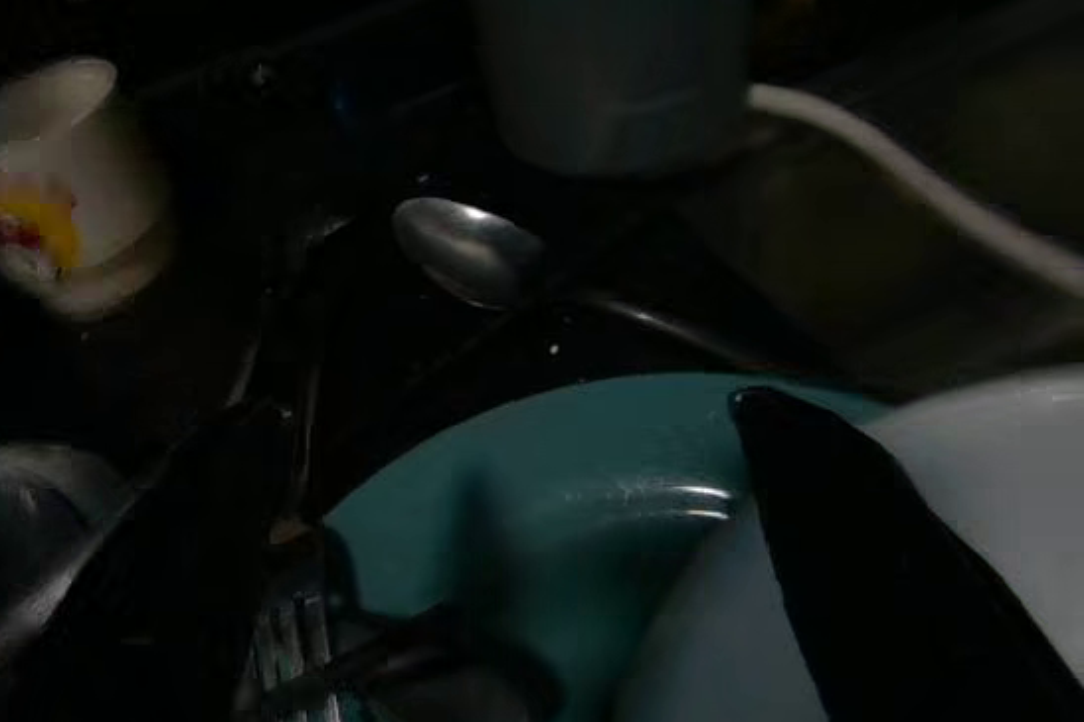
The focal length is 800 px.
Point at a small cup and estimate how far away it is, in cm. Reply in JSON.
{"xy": [46, 188], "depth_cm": 30.4}
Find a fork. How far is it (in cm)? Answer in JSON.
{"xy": [295, 653], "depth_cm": 18.2}
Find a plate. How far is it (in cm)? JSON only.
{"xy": [570, 507], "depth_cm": 21.6}
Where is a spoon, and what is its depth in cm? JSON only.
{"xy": [471, 254], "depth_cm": 29.5}
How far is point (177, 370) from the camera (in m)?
0.300
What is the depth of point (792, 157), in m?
0.353
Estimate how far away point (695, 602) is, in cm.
14.5
